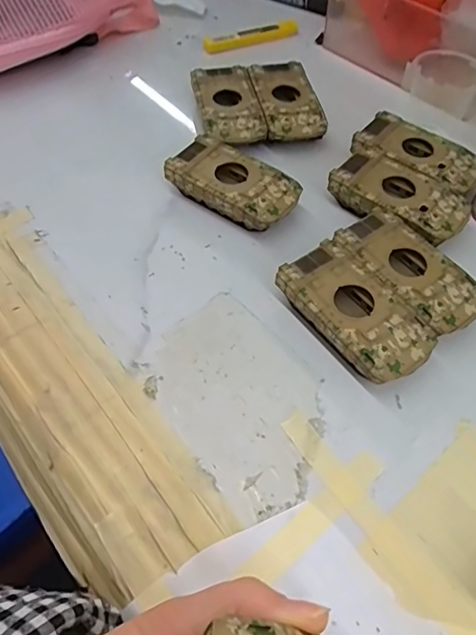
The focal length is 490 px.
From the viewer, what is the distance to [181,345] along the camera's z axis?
0.307 metres

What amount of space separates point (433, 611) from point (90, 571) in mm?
163

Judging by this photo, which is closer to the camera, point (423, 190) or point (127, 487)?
point (127, 487)

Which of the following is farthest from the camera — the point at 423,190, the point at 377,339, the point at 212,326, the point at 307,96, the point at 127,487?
the point at 307,96

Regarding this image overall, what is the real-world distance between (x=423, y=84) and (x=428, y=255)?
0.216 m

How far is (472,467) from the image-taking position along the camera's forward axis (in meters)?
0.266

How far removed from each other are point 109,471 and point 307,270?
0.164m

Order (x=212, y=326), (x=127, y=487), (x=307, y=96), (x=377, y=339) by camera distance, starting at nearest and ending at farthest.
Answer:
(x=127, y=487) < (x=377, y=339) < (x=212, y=326) < (x=307, y=96)

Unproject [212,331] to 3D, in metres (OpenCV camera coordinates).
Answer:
(-0.016, 0.009, 0.312)

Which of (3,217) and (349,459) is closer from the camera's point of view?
(349,459)

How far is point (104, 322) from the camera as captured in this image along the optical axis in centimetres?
31.5

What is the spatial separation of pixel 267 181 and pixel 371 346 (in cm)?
14.7

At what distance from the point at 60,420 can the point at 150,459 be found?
0.056 m

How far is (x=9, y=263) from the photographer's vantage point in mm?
339

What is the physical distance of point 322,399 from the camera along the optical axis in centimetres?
28.7

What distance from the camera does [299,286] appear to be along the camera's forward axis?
0.993 feet

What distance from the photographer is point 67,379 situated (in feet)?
0.915

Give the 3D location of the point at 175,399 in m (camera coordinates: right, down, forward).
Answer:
(-0.036, 0.048, 0.286)

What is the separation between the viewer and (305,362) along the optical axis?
0.300 m

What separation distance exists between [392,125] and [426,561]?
318 millimetres

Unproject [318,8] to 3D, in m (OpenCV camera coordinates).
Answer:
(0.090, -0.348, 0.554)

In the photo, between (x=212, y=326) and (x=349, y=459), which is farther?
(x=212, y=326)

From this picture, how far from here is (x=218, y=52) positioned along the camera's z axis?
0.496 metres
